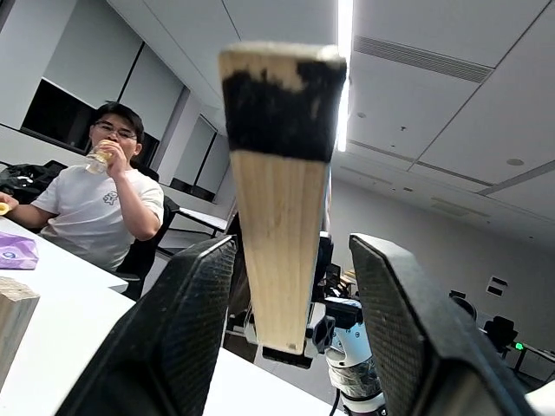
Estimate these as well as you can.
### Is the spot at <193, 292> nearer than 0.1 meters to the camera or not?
Yep.

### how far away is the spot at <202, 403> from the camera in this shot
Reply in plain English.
It's roughly 0.072 meters from the lens.

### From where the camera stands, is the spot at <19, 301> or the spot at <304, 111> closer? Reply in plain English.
Should be the spot at <304, 111>.

